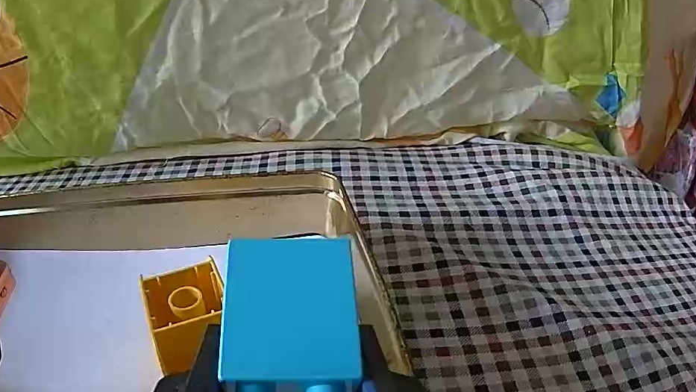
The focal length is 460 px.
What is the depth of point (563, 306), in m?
0.208
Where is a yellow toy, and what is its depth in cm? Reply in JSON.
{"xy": [183, 303], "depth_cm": 17.3}
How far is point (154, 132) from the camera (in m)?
0.344
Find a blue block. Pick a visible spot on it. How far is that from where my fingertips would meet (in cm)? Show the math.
Where the fingertips would meet: pixel (289, 345), depth: about 12.9 cm
Blue block: pixel (290, 319), depth: about 10.2 cm
Ahead = object depth - fingertip depth = 10.2 - 12.9 = -2.7 cm
Right of the fingertips: about 0.0 cm
Down from the fingertips: about -1.4 cm
Total distance = sqrt(ahead^2 + right^2 + down^2) = sqrt((-2.7)^2 + 0.0^2 + (-1.4)^2) = 3.0 cm
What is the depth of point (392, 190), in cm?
31.5
